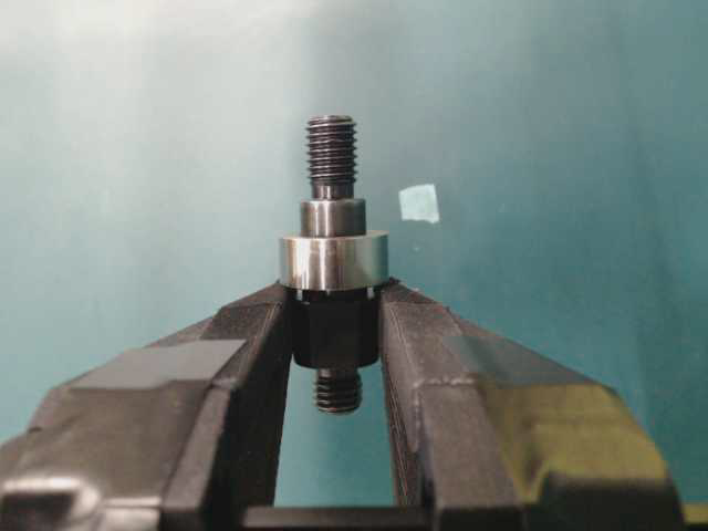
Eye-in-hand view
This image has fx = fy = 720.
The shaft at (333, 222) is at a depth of 14.4 cm.
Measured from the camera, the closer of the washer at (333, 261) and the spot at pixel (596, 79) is the washer at (333, 261).
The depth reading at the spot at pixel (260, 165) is 21.4 cm.
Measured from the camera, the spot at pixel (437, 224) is 20.3 cm away.
